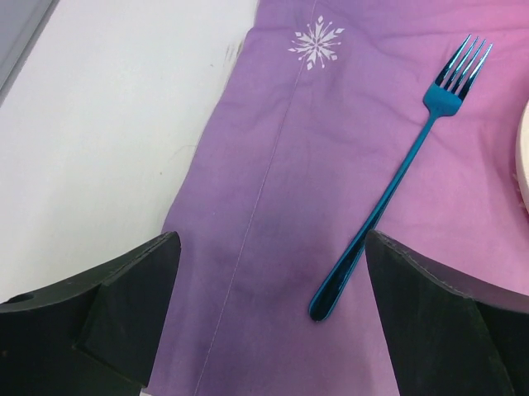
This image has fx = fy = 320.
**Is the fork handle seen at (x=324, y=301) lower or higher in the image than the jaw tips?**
lower

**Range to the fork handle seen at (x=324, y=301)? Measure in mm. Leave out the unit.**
172

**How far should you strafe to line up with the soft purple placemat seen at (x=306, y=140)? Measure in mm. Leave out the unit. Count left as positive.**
-23

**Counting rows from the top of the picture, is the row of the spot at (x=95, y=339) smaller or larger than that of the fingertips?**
larger

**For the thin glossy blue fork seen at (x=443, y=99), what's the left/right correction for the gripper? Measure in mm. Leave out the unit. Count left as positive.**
-117

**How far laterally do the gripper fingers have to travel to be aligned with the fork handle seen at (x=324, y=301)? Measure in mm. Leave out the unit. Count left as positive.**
-29

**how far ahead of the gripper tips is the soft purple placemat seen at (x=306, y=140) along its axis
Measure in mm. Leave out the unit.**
85

